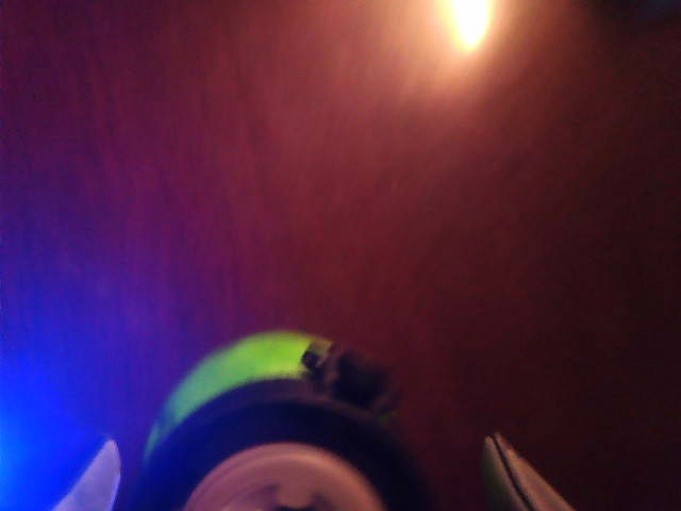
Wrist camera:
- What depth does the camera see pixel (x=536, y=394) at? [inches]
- Depth: 8.4 in.
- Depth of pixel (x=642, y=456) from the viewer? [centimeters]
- Approximately 21.5 cm.
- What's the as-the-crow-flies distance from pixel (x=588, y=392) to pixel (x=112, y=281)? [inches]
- Close to 8.3 in.
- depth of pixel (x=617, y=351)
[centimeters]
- About 22.0 cm from the camera.
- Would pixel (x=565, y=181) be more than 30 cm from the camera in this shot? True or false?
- False.
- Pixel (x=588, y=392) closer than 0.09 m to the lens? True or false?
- False.
